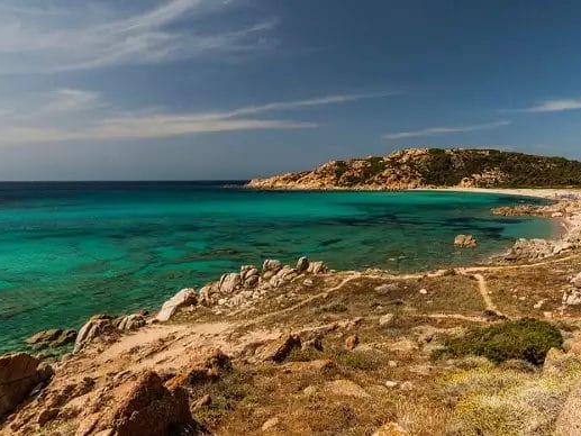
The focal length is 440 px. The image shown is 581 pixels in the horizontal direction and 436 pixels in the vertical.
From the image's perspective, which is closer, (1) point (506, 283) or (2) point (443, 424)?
(2) point (443, 424)

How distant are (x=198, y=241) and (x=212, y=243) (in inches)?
135

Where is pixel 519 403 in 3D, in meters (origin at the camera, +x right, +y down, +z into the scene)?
(4.97, 4.04, 9.10)

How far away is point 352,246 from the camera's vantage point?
56.9 metres

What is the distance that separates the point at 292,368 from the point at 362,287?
17.2m

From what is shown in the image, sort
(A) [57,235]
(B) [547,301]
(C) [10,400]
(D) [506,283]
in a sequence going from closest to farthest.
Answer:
(C) [10,400], (B) [547,301], (D) [506,283], (A) [57,235]

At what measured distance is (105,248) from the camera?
200 ft

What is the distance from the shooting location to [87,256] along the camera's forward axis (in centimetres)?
5516

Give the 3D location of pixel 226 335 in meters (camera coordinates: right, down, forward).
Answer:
(-3.57, 6.74, 25.86)

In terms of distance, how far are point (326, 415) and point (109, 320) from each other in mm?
21802

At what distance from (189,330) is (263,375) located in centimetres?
1363

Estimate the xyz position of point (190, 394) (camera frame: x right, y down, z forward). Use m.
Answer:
(-2.94, 5.32, 13.65)

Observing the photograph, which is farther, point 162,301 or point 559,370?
point 162,301

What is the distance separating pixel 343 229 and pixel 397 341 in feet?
180

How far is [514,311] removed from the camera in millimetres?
22628

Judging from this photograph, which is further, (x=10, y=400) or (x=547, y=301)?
(x=547, y=301)

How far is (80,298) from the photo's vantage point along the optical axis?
1465 inches

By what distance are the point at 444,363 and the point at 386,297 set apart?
13.4 m

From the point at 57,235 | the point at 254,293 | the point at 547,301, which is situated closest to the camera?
the point at 547,301

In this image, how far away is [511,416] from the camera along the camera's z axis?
870cm

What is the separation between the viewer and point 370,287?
31737mm

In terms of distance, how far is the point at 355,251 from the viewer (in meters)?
53.3

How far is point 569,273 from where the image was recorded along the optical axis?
27716 mm
